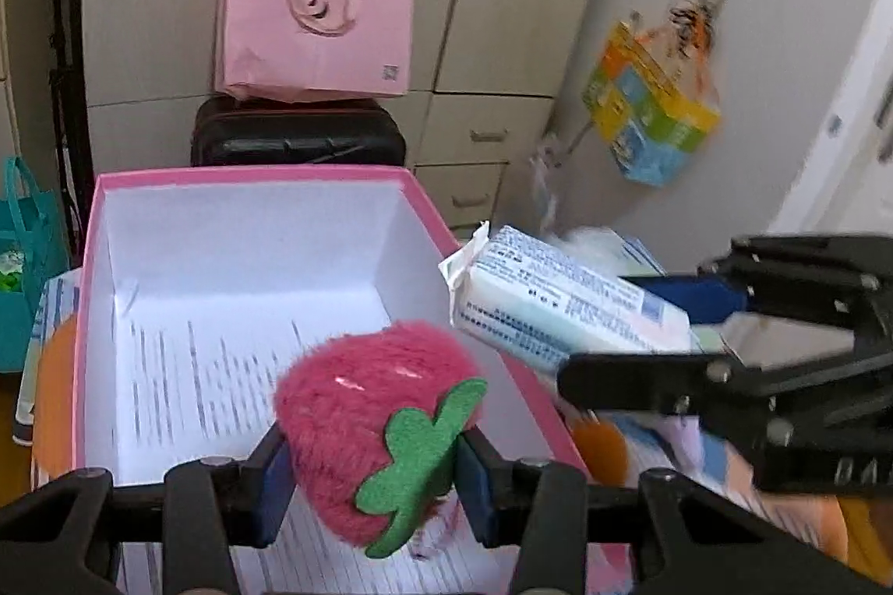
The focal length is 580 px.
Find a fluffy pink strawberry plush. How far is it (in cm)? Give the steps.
Pixel: (339, 397)
Endpoints: (308, 497), (412, 321)
Span in the image = √((412 − 308)² + (497 − 321)²) = 204 px
Actual span ≈ 5.6 cm
Depth = focal length × actual span / span in the image = 580 × 5.6 / 204 = 15.9 cm
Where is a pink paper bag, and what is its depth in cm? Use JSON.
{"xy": [308, 21], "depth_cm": 87.0}
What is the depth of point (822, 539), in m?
0.34
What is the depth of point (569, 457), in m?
0.24
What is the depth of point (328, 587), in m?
0.28
